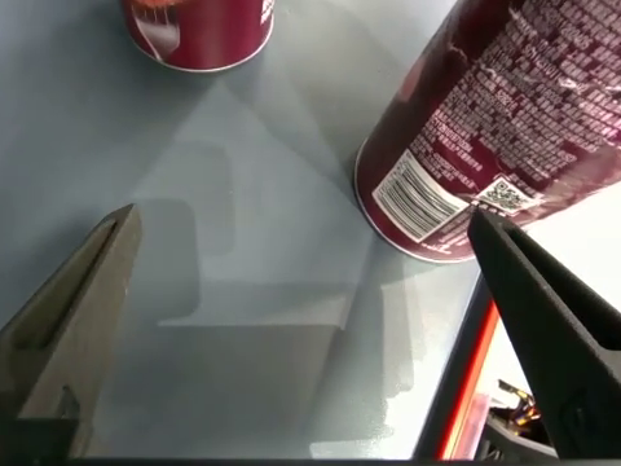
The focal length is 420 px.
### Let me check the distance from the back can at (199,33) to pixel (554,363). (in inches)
5.7 inches

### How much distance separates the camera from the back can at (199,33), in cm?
14.9 centimetres

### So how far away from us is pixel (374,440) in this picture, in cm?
13.8 centimetres

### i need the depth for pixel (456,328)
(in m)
0.158 metres

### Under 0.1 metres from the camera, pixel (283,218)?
no

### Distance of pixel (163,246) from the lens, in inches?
5.6 inches

